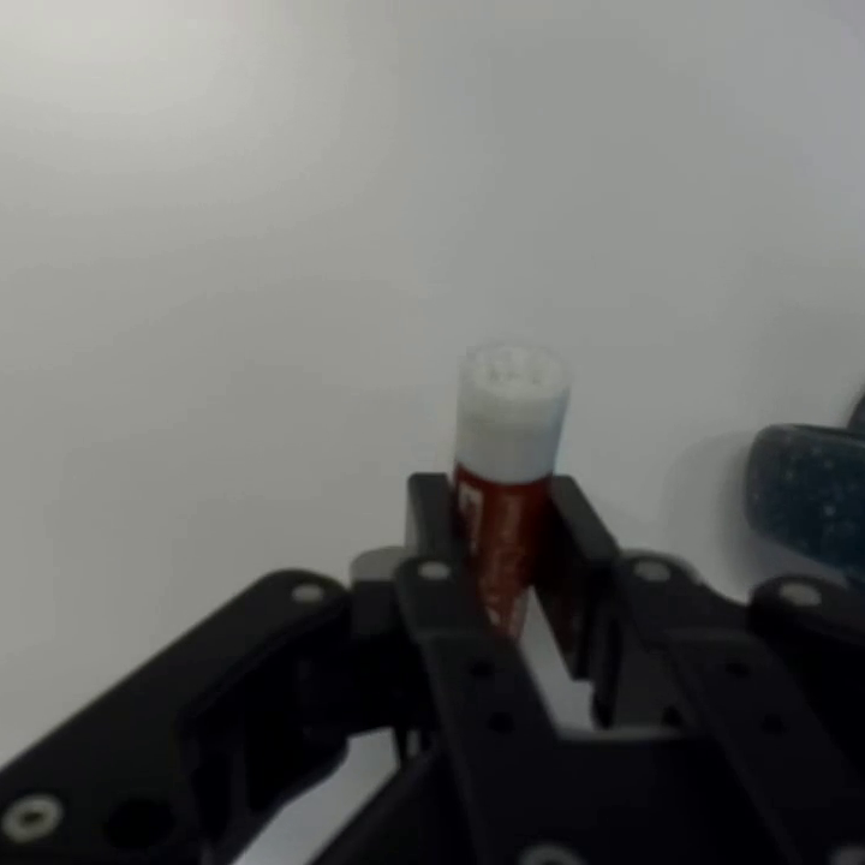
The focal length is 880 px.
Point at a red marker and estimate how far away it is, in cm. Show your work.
Position in the image: (511, 410)
Endpoints: (455, 487), (547, 493)
Size in pixels = sqrt((547 - 455)**2 + (493 - 487)**2) = 92 px
Physical size ~ 1.7 cm
Depth = focal length * physical size / size in pixels = 880 * 1.7 / 92 = 16.3 cm
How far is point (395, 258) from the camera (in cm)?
20.6
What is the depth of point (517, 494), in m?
0.160
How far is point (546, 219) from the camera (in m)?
0.208
